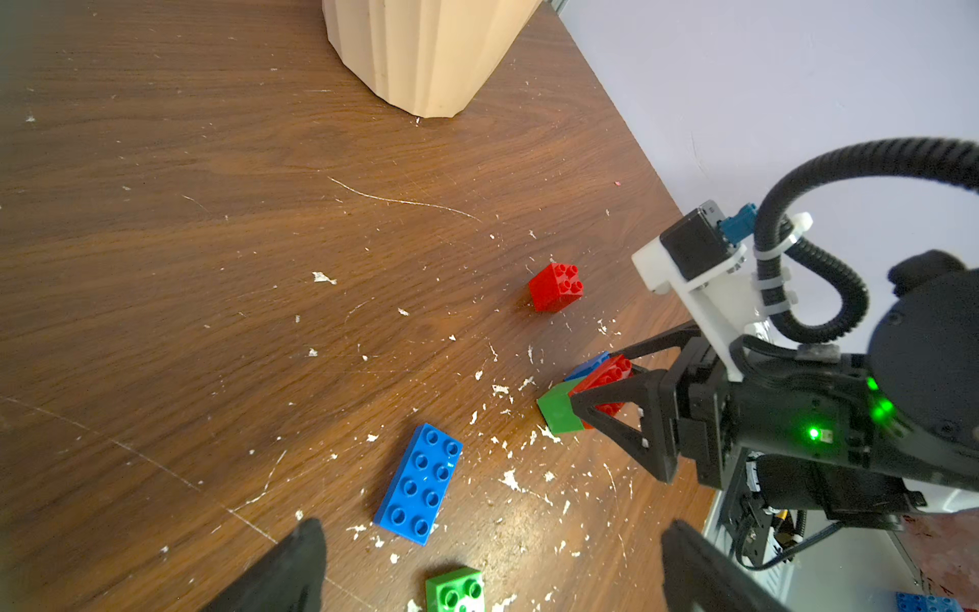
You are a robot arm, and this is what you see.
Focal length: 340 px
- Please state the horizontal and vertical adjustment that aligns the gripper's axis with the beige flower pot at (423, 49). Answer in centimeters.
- left: 5.5 centimetres, up: 15.1 centimetres
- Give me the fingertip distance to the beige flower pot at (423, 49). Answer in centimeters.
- approximately 32.8 centimetres
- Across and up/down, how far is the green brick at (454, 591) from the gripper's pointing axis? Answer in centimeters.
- left: 2.2 centimetres, down: 13.7 centimetres
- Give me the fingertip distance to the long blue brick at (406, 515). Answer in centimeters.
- approximately 13.3 centimetres
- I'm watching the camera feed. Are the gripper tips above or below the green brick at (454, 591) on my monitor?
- above
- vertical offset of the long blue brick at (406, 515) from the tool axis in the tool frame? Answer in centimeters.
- down: 9.9 centimetres
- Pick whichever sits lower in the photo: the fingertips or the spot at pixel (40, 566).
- the spot at pixel (40, 566)
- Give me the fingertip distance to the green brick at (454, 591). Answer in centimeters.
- approximately 14.9 centimetres
